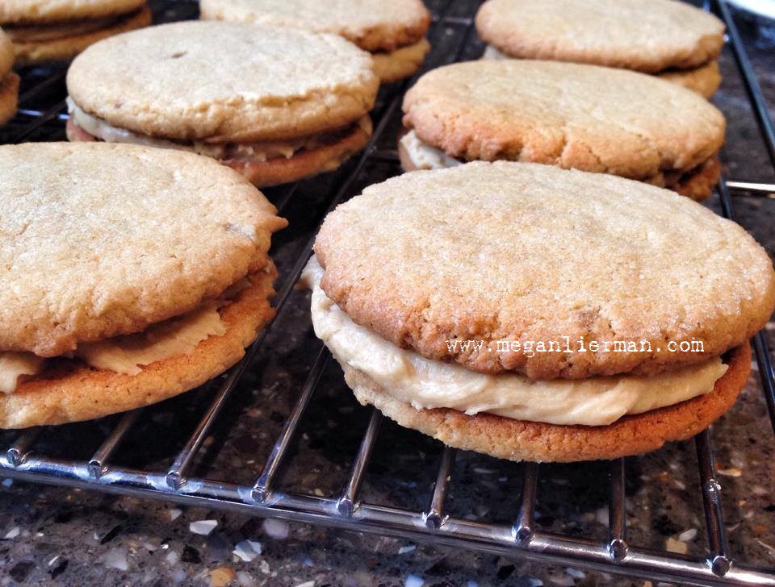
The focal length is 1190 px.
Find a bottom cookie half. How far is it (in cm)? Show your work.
Location: (556, 435)
Opposite edges: (362, 402), (731, 405)
Span in the image = √((731 - 362)² + (405 - 402)²) = 369 px
True span ≈ 6.3 cm
Distance from the camera = focal length · true span / span in the image = 1190 · 6.3 / 369 = 20.3 cm
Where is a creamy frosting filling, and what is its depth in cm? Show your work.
Location: (496, 389)
Opposite edges: (318, 337), (712, 389)
Span in the image = √((712 - 318)² + (389 - 337)²) = 397 px
True span ≈ 6.7 cm
Distance from the camera = focal length · true span / span in the image = 1190 · 6.7 / 397 = 20.1 cm
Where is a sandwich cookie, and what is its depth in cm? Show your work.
Location: (563, 122)
Opposite edges: (404, 105), (723, 139)
Span in the image = √((723 - 404)² + (139 - 105)²) = 321 px
True span ≈ 7.5 cm
Distance from the camera = focal length · true span / span in the image = 1190 · 7.5 / 321 = 27.8 cm
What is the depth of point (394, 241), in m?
0.213
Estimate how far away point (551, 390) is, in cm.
19.9
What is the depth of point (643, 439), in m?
0.204
